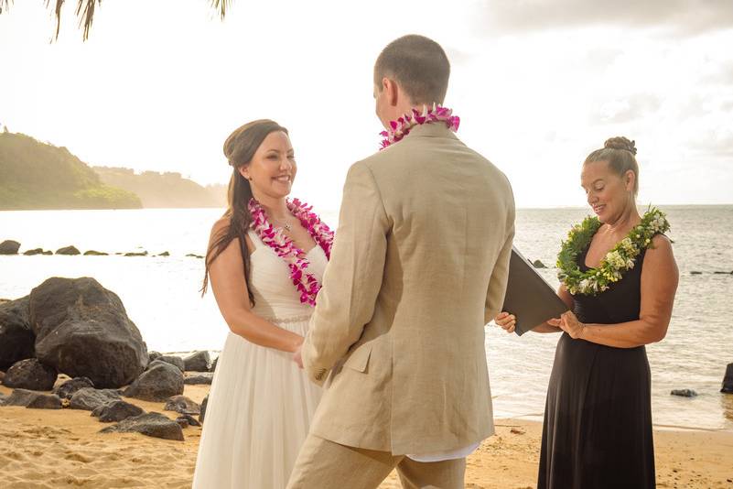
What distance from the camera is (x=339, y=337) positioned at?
86.1 inches

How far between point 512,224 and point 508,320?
115 centimetres

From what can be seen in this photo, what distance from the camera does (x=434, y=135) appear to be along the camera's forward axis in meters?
2.28

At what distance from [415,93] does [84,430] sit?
21.0 feet

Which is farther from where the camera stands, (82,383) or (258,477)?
(82,383)

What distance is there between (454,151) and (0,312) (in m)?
10.1

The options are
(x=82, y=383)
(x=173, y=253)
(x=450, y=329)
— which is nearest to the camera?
(x=450, y=329)

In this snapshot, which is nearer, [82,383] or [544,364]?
[82,383]

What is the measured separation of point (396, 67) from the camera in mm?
2291

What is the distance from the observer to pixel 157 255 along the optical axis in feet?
170

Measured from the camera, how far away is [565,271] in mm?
3939

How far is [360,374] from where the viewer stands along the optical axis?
2236mm

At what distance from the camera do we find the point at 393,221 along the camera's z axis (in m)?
2.13

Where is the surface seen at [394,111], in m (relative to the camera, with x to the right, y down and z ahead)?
(0.09, -0.42, 2.33)

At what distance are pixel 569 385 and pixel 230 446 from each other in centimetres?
168

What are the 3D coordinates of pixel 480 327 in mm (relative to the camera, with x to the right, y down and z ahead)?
(361, 261, 2346)

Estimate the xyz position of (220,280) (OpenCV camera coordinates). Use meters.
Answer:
(-0.67, 0.16, 3.38)

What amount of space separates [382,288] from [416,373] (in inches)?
10.5

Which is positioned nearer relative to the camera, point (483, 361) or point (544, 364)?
point (483, 361)

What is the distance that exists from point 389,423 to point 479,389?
0.33 meters

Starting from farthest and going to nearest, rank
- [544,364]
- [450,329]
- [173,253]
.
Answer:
[173,253]
[544,364]
[450,329]

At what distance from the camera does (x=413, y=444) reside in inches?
87.1

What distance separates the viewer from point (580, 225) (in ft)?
13.6
